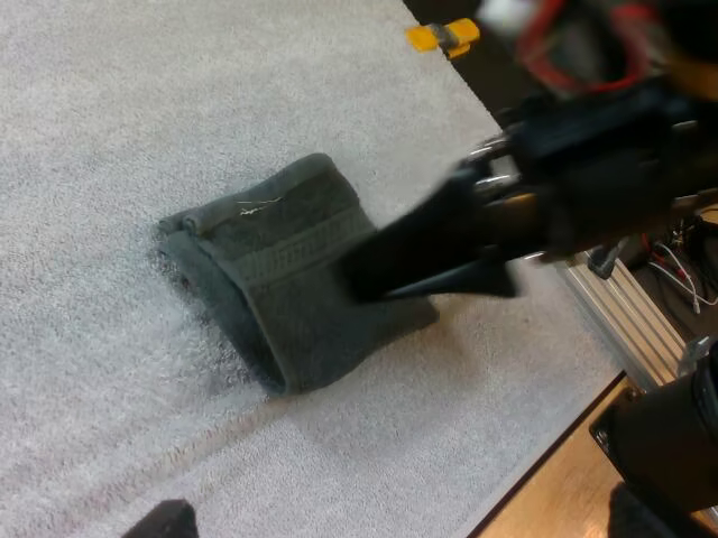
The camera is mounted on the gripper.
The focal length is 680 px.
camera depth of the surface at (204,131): 43.8 centimeters
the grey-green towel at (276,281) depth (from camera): 40.7 centimeters
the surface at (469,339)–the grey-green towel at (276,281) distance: 15.3 centimeters
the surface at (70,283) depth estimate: 35.1 centimeters
